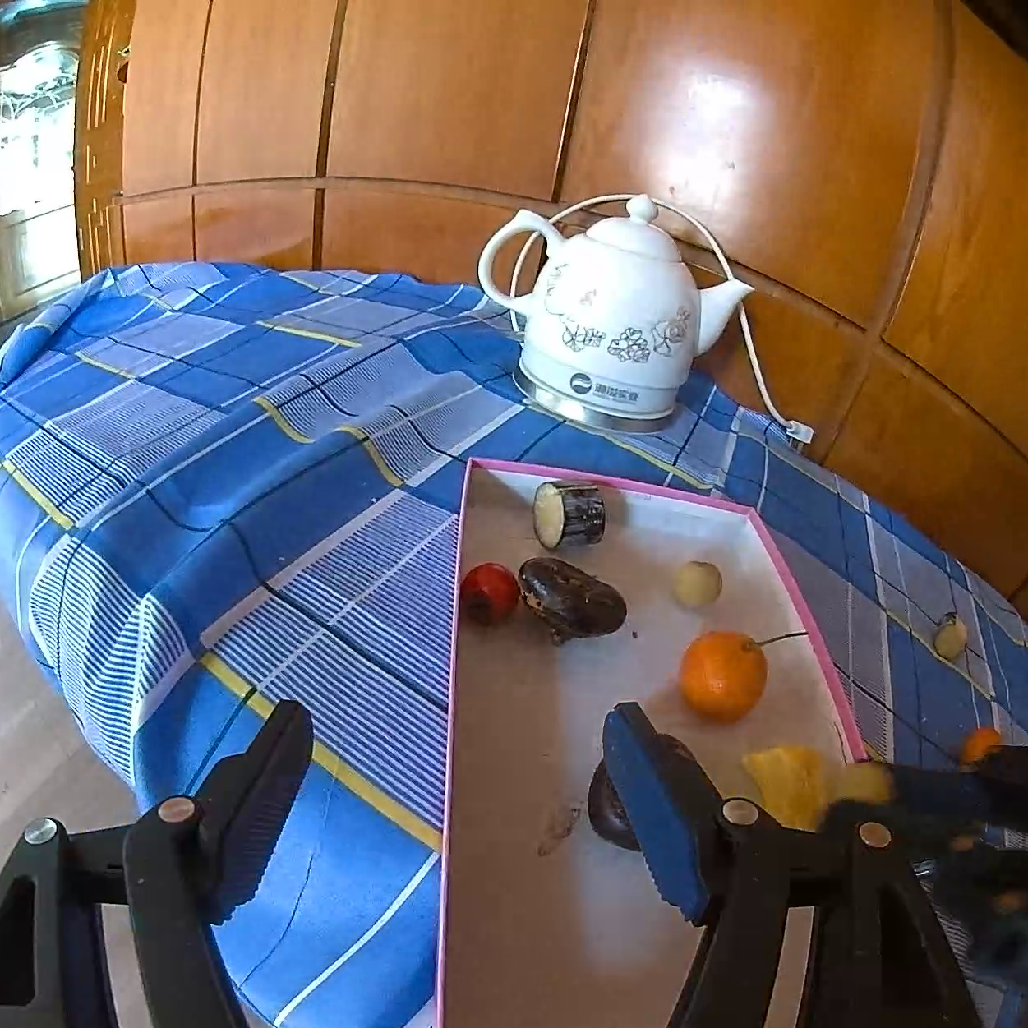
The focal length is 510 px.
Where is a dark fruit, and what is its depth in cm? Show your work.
Location: (490, 591)
Endpoints: (475, 621), (502, 566)
Size in the image = √((502 − 475)² + (621 − 566)²) = 61 px
Real size ≈ 2.7 cm
Depth = focal length × real size / size in the image = 510 × 2.7 / 61 = 22.6 cm
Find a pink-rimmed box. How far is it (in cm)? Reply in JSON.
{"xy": [563, 958], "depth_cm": 13.0}
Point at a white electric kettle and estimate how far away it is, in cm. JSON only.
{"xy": [617, 320], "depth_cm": 33.4}
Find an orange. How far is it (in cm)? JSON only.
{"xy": [722, 669], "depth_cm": 18.9}
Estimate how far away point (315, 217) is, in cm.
63.0
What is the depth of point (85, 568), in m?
0.212
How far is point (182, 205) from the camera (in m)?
0.727
